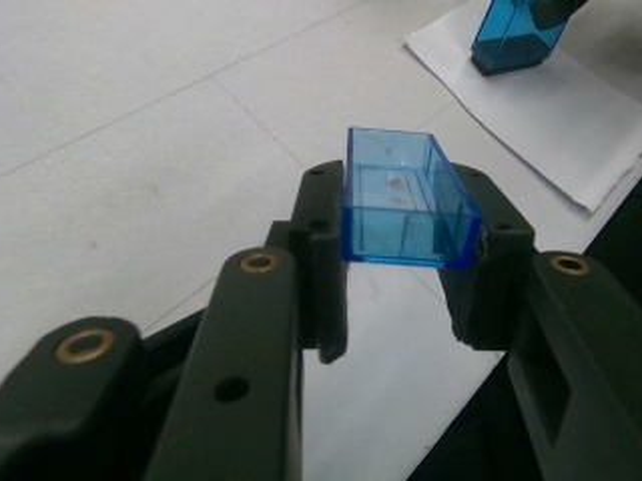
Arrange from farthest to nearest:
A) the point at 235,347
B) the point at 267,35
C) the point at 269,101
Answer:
1. the point at 267,35
2. the point at 269,101
3. the point at 235,347

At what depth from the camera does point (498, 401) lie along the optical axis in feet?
0.59

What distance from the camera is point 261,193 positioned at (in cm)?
20.5

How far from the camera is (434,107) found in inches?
9.63

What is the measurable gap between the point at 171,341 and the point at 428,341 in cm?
12.9

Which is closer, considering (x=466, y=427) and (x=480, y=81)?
(x=466, y=427)

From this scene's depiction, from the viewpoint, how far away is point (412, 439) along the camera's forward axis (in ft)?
0.54

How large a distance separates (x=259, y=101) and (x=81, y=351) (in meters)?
0.19

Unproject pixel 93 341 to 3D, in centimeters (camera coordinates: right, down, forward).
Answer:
(-3.2, 1.4, 6.5)

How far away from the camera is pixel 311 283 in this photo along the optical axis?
0.288ft

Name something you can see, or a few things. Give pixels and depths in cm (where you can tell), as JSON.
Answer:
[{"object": "clear blue stamp cap", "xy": [404, 199]}, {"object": "paper", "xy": [558, 111], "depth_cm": 25.6}]

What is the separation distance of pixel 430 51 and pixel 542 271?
8.95 inches

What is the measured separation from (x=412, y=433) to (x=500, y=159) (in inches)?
6.00

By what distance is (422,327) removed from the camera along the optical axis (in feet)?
0.61

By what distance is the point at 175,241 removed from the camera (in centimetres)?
18.9

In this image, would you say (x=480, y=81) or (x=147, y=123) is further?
(x=480, y=81)

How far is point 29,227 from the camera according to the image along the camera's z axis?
0.606ft

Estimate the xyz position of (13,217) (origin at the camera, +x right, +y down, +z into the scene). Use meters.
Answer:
(-0.123, -0.009, 0.186)
